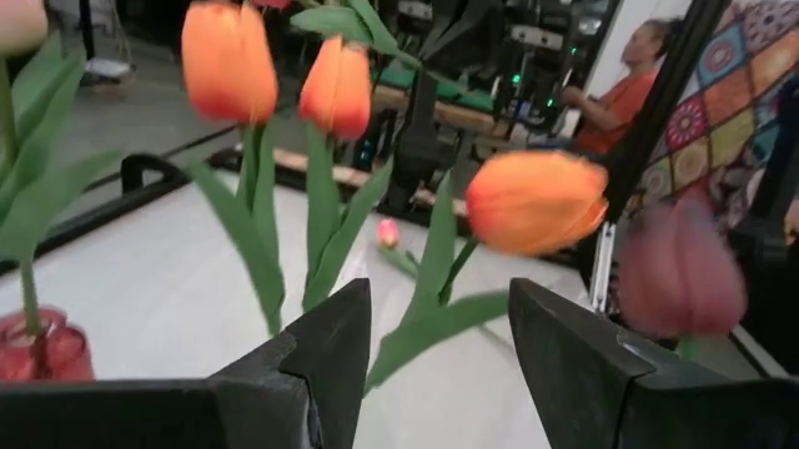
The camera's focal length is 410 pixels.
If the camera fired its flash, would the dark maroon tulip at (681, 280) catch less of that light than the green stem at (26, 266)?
no
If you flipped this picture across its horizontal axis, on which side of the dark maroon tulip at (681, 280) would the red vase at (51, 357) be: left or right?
left
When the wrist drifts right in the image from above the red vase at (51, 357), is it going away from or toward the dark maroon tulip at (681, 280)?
toward
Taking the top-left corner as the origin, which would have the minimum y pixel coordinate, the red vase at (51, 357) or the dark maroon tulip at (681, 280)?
the dark maroon tulip
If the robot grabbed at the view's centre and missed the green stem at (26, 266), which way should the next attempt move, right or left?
left
